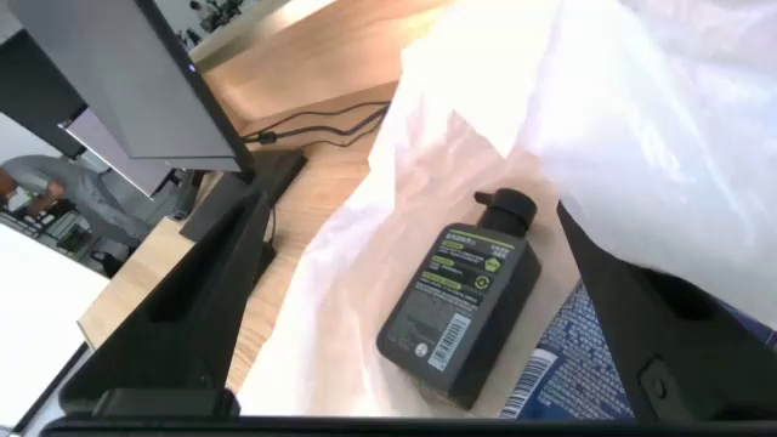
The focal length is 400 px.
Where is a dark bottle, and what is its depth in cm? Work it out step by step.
Location: (468, 298)
Opposite edges: (424, 259), (517, 317)
Size in the image = √((517 - 424)² + (317 - 259)²) = 110 px
True size ≈ 7.0 cm
Distance = focal length · true size / size in the image = 400 · 7.0 / 110 = 25.5 cm
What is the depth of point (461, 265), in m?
0.256
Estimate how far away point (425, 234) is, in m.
0.289
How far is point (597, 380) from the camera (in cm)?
18.6
